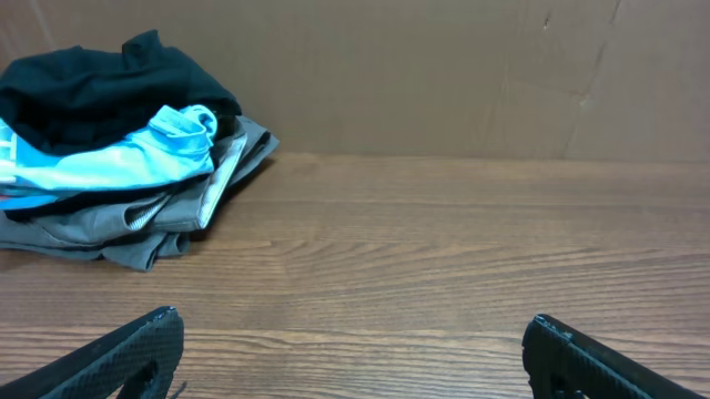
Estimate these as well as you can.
Depth estimate for point column 328, row 177, please. (Unit: centimetres) Answer: 53.4cm
Is point column 70, row 61 more in the foreground than point column 463, row 116? Answer: yes
please estimate depth for point column 430, row 204
(Unit: centimetres) Answer: 47.5cm
